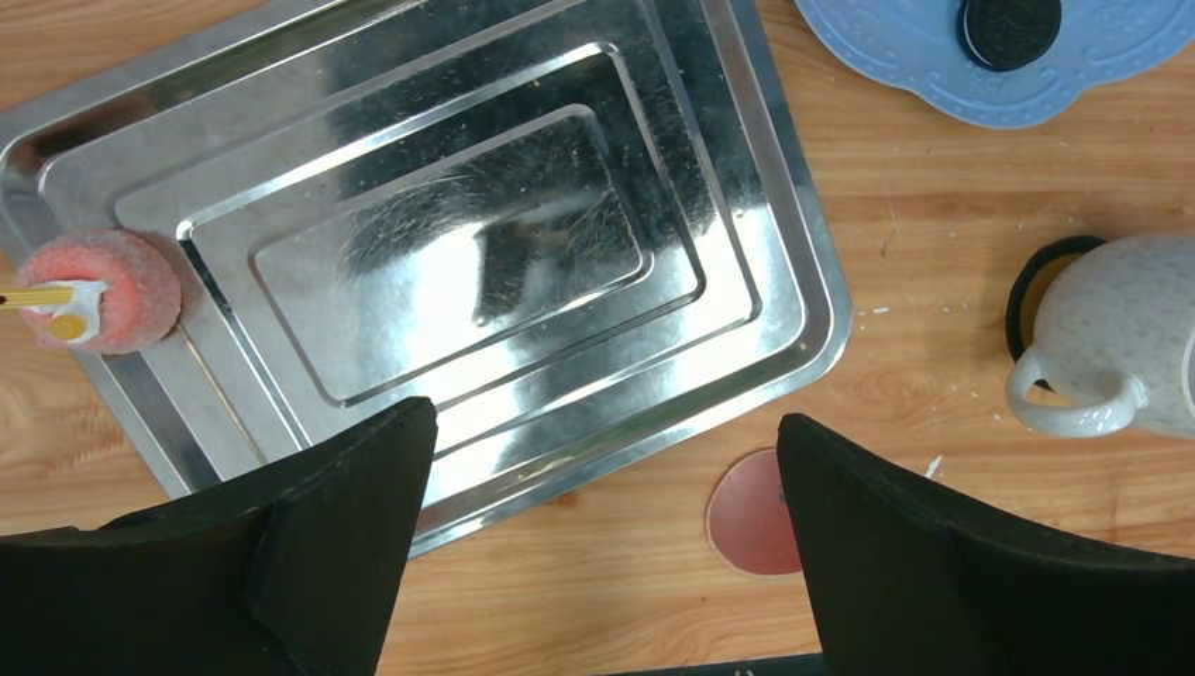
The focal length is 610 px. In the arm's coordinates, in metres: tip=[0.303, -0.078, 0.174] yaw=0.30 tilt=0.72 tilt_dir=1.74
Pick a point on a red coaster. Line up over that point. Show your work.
Red coaster: pixel (748, 527)
Spot straight below the gripper: (573, 329)
Offset right in the image ≈ 0.101 m
Offset up in the image ≈ -0.114 m
Image right, in the arm's axes = (cos(yaw), sin(yaw)) = (cos(0.30), sin(0.30)) = (0.955, 0.296)
Image up, in the arm's axes = (-sin(yaw), cos(yaw)) = (-0.296, 0.955)
Move = offset right × image right + offset up × image up = 0.101 × (0.955, 0.296) + (-0.114) × (-0.296, 0.955) = (0.130, -0.079) m
New position = tip + move = (0.303, -0.078) + (0.130, -0.079) = (0.433, -0.157) m
Distance to move = √(0.130² + (-0.079)²) = 0.152 m
Lined up to begin with (within 0.02 m)? 0.152 ≥ 0.02, so no
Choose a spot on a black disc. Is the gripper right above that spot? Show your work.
Black disc: pixel (1009, 28)
Spot straight below the gripper: (573, 329)
Offset right in the image ≈ 0.204 m
Offset up in the image ≈ 0.149 m
Image right, in the arm's axes = (cos(yaw), sin(yaw)) = (cos(0.30), sin(0.30)) = (0.955, 0.296)
Image up, in the arm's axes = (-sin(yaw), cos(yaw)) = (-0.296, 0.955)
Move = offset right × image right + offset up × image up = 0.204 × (0.955, 0.296) + 0.149 × (-0.296, 0.955) = (0.151, 0.203) m
New position = tip + move = (0.303, -0.078) + (0.151, 0.203) = (0.454, 0.125) m
Distance to move = √(0.151² + 0.203²) = 0.253 m
Lined up (within 0.02 m)? 0.253 ≥ 0.02, so no
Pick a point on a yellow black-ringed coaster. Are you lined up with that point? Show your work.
Yellow black-ringed coaster: pixel (1056, 254)
Spot straight below the gripper: (573, 329)
Offset right in the image ≈ 0.263 m
Offset up in the image ≈ 0.044 m
Image right, in the arm's axes = (cos(yaw), sin(yaw)) = (cos(0.30), sin(0.30)) = (0.955, 0.296)
Image up, in the arm's axes = (-sin(yaw), cos(yaw)) = (-0.296, 0.955)
Move = offset right × image right + offset up × image up = 0.263 × (0.955, 0.296) + 0.044 × (-0.296, 0.955) = (0.238, 0.120) m
New position = tip + move = (0.303, -0.078) + (0.238, 0.120) = (0.541, 0.042) m
Distance to move = √(0.238² + 0.120²) = 0.267 m
Lined up (within 0.02 m)? 0.267 ≥ 0.02, so no
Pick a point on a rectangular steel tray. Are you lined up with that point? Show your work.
Rectangular steel tray: pixel (471, 197)
Spot straight below the gripper: (573, 329)
Offset right in the image ≈ -0.049 m
Offset up in the image ≈ 0.063 m
Image right, in the arm's axes = (cos(yaw), sin(yaw)) = (cos(0.30), sin(0.30)) = (0.955, 0.296)
Image up, in the arm's axes = (-sin(yaw), cos(yaw)) = (-0.296, 0.955)
Move = offset right × image right + offset up × image up = -0.049 × (0.955, 0.296) + 0.063 × (-0.296, 0.955) = (-0.065, 0.046) m
New position = tip + move = (0.303, -0.078) + (-0.065, 0.046) = (0.238, -0.032) m
Distance to move = √((-0.065)² + 0.046²) = 0.080 m
Lined up (within 0.02 m)? 0.080 ≥ 0.02, so no
